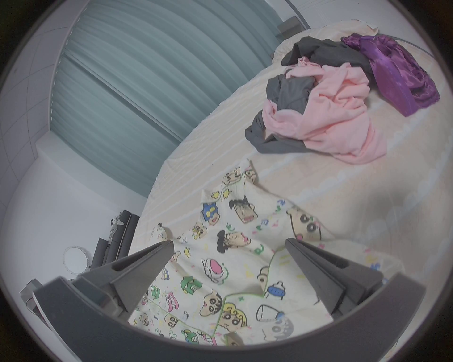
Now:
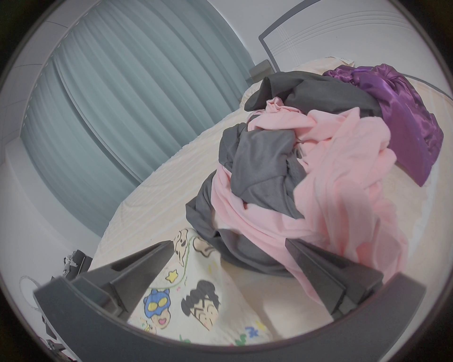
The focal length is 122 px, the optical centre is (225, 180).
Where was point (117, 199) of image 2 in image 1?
[160, 159]
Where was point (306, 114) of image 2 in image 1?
[321, 67]
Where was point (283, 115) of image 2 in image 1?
[306, 68]
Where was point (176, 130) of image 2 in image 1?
[211, 89]
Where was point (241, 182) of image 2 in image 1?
[284, 104]
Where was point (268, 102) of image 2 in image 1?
[299, 59]
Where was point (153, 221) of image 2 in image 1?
[210, 155]
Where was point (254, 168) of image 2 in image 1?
[291, 95]
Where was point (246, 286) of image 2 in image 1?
[289, 161]
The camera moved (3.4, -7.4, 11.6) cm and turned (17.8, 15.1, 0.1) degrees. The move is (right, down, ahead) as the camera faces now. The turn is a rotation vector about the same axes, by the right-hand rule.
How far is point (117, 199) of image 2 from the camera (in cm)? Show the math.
Match in image 1: (160, 159)
Lens distortion: too large to triangulate
Depth ~ 119.5 cm
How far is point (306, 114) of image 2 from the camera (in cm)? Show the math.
Match in image 1: (321, 67)
Lens distortion: too large to triangulate
Depth ~ 11.9 cm
